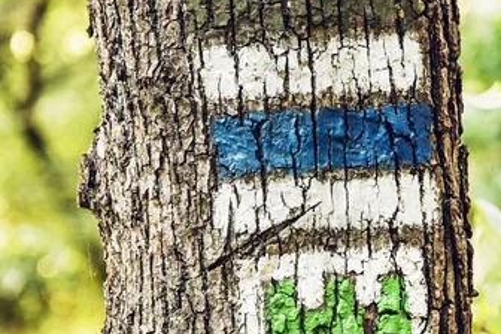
- What length does the blue painted stripe at [322, 139] have?
- 10.0 centimeters.
- Guess how far the painted trail marker at [328, 245] is from the lens.
- 68.9 centimeters.
- How long is the thin white paint line at [316, 69] physically?
- 10.1 centimeters.
